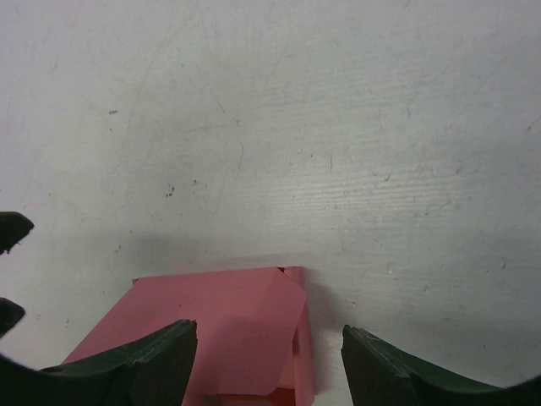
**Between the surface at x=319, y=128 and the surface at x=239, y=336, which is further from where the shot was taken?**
the surface at x=319, y=128

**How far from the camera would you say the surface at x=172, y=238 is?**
26cm

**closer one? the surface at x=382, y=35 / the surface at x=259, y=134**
the surface at x=382, y=35

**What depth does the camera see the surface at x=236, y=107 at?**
24cm

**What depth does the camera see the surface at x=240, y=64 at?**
24cm

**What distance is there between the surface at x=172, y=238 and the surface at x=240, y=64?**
14cm

